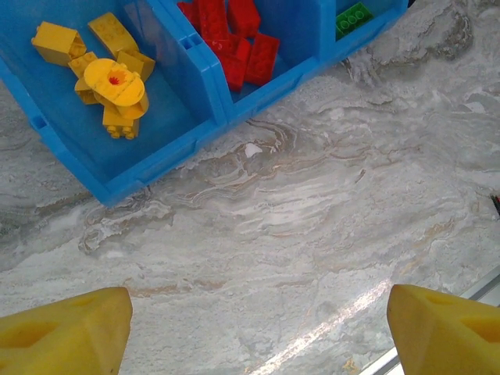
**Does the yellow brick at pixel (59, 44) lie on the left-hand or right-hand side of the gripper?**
Left

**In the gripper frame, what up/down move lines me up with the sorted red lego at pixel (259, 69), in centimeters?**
Up 3.9 centimeters

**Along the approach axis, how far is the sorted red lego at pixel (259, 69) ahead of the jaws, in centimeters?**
35.3 centimeters

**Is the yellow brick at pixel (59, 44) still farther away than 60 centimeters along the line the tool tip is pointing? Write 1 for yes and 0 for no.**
0

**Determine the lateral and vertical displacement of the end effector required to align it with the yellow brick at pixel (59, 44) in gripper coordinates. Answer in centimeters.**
Left 22.4 centimeters, up 7.0 centimeters

